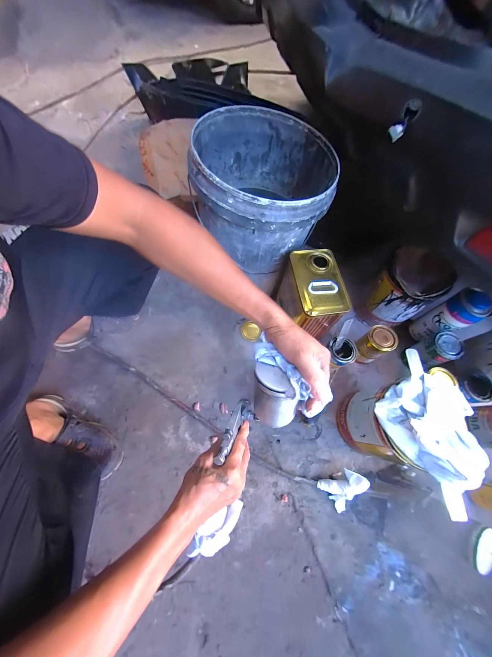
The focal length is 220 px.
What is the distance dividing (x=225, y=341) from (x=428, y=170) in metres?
0.590

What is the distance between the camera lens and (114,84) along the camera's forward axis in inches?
47.13

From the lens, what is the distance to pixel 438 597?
0.464m

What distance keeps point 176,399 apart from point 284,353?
41.9 centimetres

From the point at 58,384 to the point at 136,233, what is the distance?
1.981 ft

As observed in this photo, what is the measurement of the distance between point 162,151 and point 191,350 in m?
0.584

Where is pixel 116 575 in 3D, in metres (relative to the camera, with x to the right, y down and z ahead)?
(-0.144, 0.276, 0.250)

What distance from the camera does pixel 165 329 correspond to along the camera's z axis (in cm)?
68.6

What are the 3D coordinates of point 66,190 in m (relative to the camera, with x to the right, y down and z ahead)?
(-0.170, -0.130, 0.220)

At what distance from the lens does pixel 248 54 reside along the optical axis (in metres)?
1.225

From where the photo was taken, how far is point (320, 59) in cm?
43.2

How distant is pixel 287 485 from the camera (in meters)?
0.540

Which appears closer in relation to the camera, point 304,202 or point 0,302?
point 0,302

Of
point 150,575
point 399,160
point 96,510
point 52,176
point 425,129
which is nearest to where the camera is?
point 52,176

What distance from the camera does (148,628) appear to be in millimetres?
454

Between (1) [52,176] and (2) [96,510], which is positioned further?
(2) [96,510]

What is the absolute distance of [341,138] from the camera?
1.641 feet

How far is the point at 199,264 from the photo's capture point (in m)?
0.314

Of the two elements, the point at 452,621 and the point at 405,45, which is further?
the point at 452,621

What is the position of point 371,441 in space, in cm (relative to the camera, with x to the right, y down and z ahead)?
(25.8, 23.3, 44.9)

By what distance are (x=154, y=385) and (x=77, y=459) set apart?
8.58 inches

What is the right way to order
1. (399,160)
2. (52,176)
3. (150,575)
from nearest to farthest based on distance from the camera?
(52,176) < (150,575) < (399,160)

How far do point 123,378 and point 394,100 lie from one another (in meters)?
0.830
